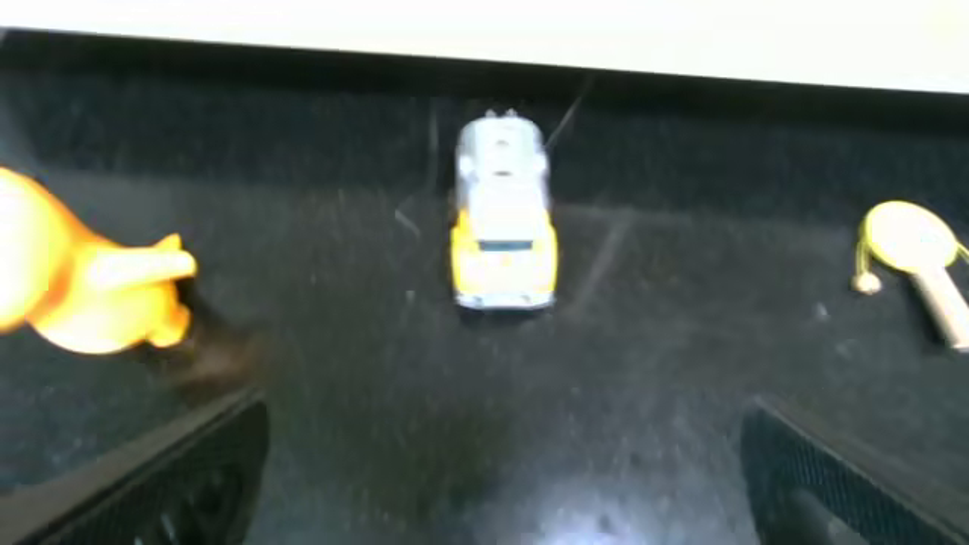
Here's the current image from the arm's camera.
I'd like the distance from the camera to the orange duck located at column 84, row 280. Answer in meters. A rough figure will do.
0.22m
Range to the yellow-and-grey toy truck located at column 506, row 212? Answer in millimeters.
259mm
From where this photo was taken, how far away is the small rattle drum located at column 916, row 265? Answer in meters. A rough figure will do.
0.32m
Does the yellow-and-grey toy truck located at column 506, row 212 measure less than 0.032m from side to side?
no
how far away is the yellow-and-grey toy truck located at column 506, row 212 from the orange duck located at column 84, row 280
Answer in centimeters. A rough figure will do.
20cm
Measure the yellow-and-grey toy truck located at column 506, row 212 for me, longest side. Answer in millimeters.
112mm
